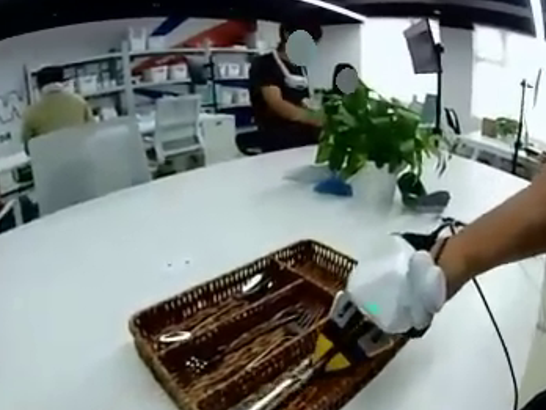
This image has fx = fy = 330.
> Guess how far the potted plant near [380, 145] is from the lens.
80.1 centimeters
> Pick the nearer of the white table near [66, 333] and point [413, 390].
point [413, 390]
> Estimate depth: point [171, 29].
491.9 centimeters
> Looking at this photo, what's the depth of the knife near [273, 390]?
33.4 centimeters
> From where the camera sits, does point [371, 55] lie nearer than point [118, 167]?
nope
